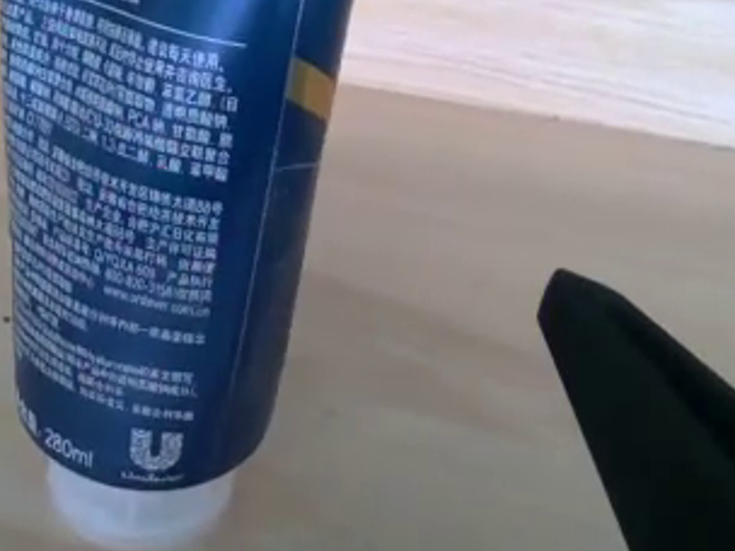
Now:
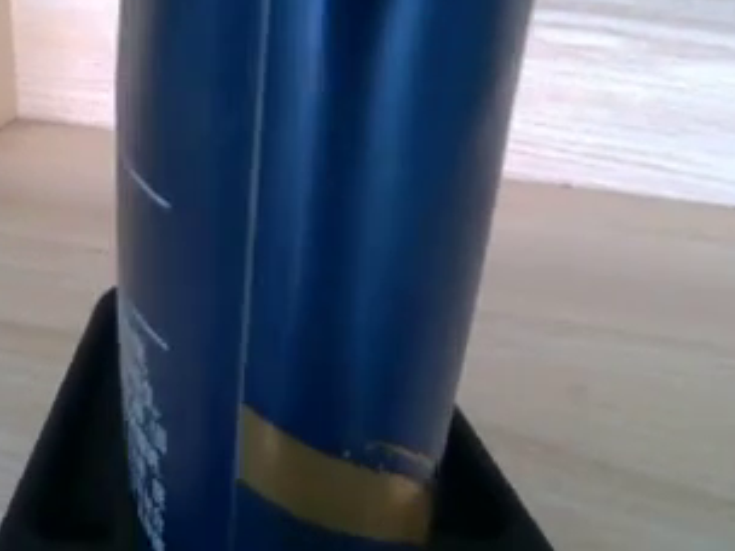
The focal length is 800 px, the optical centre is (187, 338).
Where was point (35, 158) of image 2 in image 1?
hidden
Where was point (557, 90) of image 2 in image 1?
[548, 23]
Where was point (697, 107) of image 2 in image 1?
[687, 44]
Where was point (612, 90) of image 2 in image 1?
[605, 25]
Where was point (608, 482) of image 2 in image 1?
[488, 352]
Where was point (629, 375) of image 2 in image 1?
[546, 276]
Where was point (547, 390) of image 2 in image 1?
[464, 281]
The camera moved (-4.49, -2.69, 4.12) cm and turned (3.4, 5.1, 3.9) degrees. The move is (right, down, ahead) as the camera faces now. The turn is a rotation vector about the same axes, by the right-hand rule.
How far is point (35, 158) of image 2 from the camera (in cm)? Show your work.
In image 1: hidden, so can't triangulate
Estimated depth ≈ 43.8 cm
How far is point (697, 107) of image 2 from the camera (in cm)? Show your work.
In image 1: (687, 44)
Lens distortion: small
Without the rotation = (687, 44) rotated by (-3.4, -5.1, -3.9) degrees = (567, 81)
Disparity in x = 567 - 697 = -130 px
Pixels from centre = 567 - 187 = 380 px
Depth = (focal length · move right - pixels from centre · move ahead) / disparity = (800 · (-4.49) - 380 · 4.12) / (-130) = (-3592 - 1565.6) / (-130) = -5157.6 / (-130) = 39.7 cm
